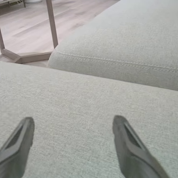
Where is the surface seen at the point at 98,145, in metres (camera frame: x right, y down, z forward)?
(0.010, 0.056, 0.190)

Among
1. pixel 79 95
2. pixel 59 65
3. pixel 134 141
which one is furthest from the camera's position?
pixel 59 65

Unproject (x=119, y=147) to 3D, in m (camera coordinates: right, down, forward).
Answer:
(0.014, 0.028, 0.091)

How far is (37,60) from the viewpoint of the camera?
1.317 meters

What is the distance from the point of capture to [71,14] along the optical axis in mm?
2457

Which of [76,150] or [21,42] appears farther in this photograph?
[21,42]

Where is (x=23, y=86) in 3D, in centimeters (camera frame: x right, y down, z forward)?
(-10.3, -0.4, 30.3)

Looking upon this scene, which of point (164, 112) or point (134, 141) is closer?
point (134, 141)

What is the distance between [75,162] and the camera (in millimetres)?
171

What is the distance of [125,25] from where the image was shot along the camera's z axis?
610mm

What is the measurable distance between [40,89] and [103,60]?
24.1cm

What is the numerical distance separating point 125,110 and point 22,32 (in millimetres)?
1861

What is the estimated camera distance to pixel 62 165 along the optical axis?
6.65 inches

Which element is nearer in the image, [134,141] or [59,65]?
[134,141]

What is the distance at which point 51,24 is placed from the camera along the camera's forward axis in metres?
1.232

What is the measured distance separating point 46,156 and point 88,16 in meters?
2.351

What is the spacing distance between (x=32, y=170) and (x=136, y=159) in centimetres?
11.8

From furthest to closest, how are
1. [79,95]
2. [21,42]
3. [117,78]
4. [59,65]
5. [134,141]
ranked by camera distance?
1. [21,42]
2. [59,65]
3. [117,78]
4. [79,95]
5. [134,141]

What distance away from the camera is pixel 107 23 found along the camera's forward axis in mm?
654

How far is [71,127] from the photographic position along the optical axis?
0.214 m

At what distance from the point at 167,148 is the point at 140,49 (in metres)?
0.344

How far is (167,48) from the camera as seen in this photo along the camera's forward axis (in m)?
0.485

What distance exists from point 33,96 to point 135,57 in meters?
0.291
